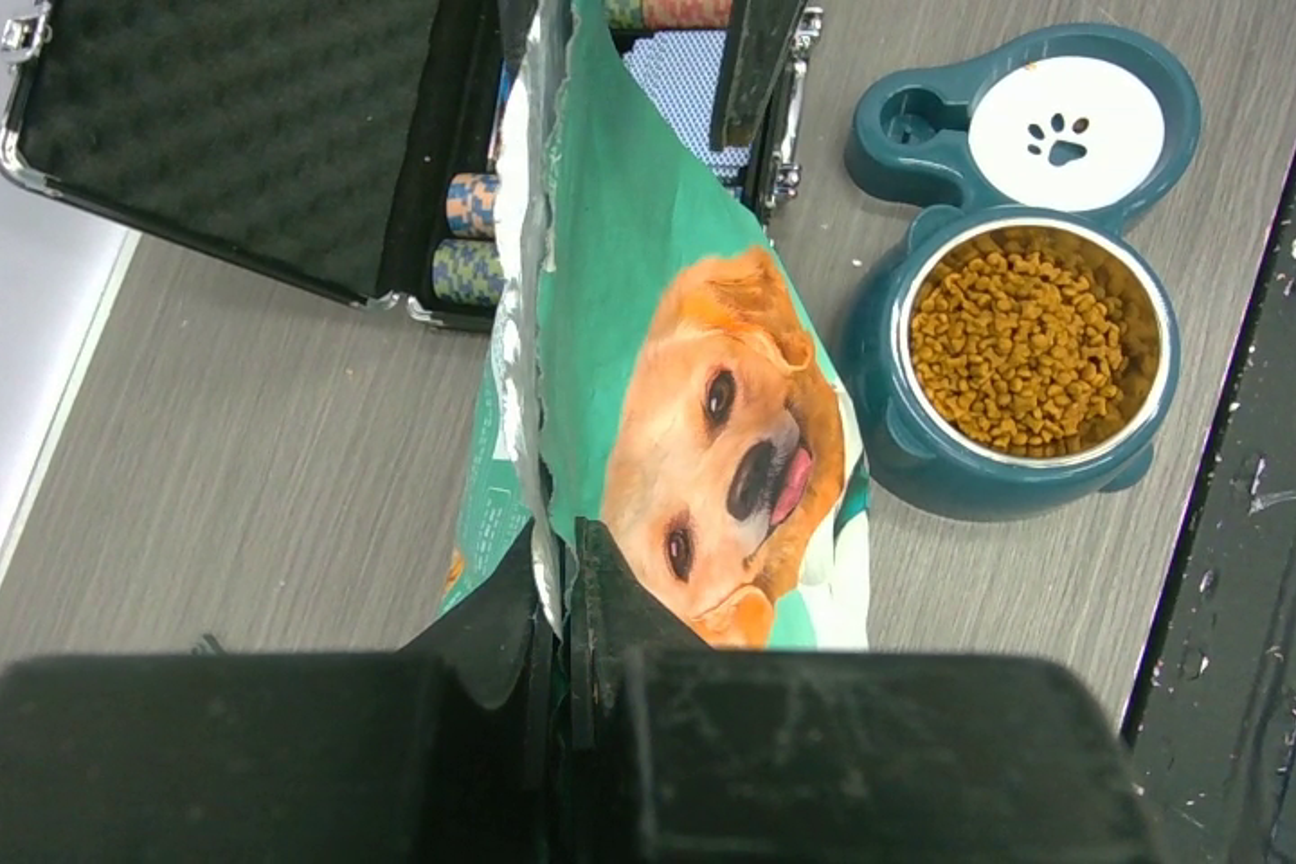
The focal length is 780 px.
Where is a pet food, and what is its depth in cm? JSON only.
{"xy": [1017, 323], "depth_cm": 36.1}
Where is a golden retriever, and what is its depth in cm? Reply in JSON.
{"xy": [726, 463], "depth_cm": 18.9}
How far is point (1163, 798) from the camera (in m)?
0.37
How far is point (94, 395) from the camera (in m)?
0.58
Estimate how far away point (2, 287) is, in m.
0.54
